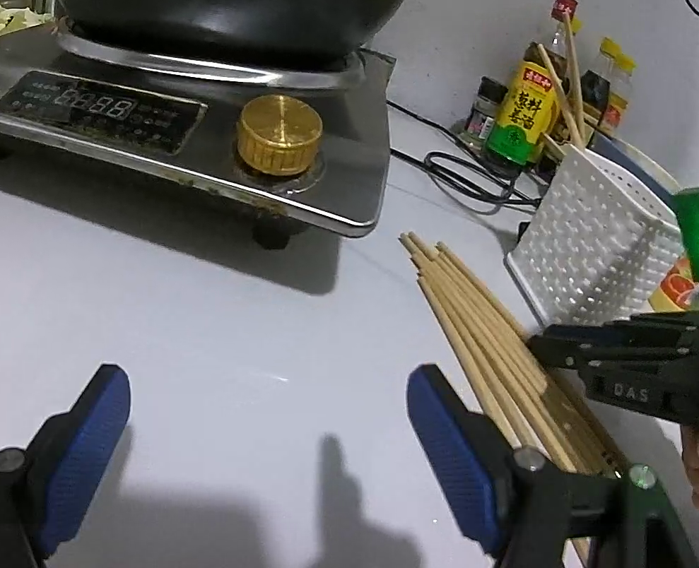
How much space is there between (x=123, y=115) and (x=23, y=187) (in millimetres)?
108

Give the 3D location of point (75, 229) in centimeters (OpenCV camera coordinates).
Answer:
(-16.1, -3.1, 21.8)

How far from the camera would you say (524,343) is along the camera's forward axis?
0.277 metres

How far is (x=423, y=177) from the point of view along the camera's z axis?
444mm

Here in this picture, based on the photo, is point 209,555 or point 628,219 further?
point 628,219

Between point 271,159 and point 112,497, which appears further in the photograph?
point 271,159

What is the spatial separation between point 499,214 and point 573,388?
22.8 cm

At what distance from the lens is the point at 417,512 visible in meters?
0.168

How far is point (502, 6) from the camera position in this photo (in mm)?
518

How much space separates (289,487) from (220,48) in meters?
0.251

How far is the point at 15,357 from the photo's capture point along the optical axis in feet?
0.483

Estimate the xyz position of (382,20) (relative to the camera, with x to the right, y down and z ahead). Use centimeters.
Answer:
(3.4, -20.4, 29.6)

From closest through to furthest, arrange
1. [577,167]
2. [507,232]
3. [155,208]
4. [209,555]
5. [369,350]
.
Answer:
[209,555]
[369,350]
[155,208]
[577,167]
[507,232]

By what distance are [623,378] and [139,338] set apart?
0.758ft

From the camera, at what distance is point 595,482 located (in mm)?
75

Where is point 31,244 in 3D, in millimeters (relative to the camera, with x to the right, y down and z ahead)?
(-178, -21, 197)

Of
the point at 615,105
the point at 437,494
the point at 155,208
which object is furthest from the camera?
the point at 615,105

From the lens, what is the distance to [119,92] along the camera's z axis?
204mm

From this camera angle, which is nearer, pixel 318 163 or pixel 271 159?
pixel 271 159

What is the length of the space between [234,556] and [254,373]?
0.285 feet

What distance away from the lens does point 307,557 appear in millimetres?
139

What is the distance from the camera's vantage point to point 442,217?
0.384 metres

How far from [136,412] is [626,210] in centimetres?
29.6
